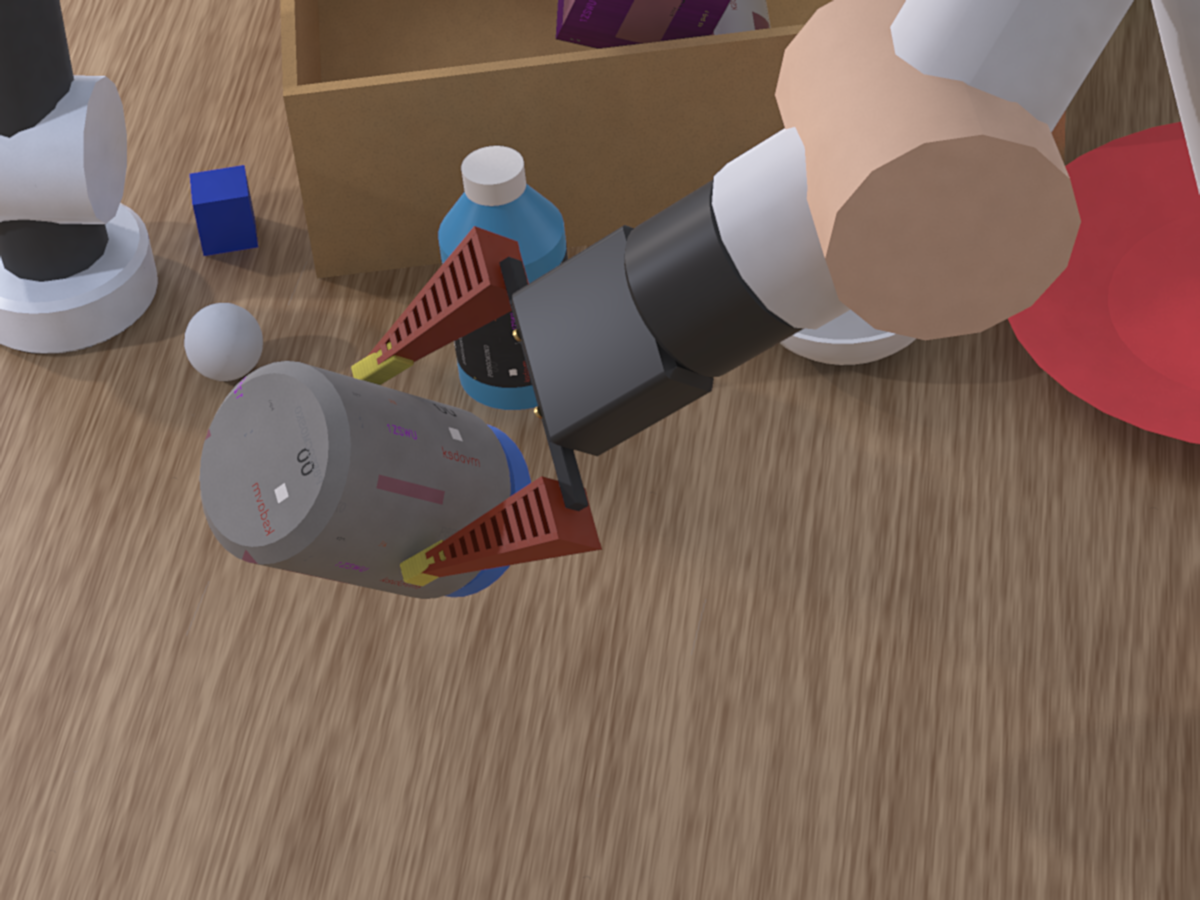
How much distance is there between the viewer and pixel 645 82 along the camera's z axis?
162.8 centimetres

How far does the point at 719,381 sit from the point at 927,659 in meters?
0.218

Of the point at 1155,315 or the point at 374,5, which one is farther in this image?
the point at 374,5

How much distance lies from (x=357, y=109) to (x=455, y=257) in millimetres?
380

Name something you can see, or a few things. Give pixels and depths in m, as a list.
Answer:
- jar [350,478]: 1.219 m
- ball [223,341]: 1.612 m

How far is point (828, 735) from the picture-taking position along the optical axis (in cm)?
142.8

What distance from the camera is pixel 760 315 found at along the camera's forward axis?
1.163m

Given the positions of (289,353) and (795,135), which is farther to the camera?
(289,353)

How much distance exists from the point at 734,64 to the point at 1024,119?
1.758 ft

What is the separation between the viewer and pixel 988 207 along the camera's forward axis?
1.104m

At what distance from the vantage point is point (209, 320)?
5.299 feet

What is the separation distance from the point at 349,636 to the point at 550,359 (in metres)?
0.321

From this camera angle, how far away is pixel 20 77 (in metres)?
1.578

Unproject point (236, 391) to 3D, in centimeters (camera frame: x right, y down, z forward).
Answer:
(-14.3, -2.3, 125.4)

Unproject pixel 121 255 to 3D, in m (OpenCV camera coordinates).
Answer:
(-0.250, -0.101, 1.666)

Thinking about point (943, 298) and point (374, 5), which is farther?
point (374, 5)

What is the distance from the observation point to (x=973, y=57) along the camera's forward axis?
3.618 ft

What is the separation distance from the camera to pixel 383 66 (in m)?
1.825
